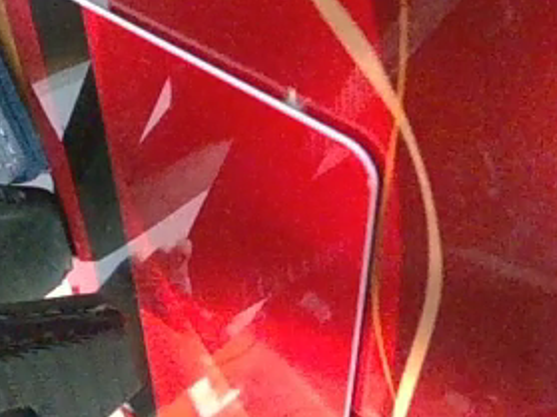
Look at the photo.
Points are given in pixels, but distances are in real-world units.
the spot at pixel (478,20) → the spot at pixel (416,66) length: 0.6 cm.
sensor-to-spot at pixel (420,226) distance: 6.6 cm.
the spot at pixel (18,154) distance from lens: 10.8 cm.
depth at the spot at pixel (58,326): 8.9 cm.
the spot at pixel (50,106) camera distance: 10.0 cm.
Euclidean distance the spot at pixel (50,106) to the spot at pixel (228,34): 4.0 cm.
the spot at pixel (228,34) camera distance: 7.0 cm.
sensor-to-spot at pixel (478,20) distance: 5.4 cm.
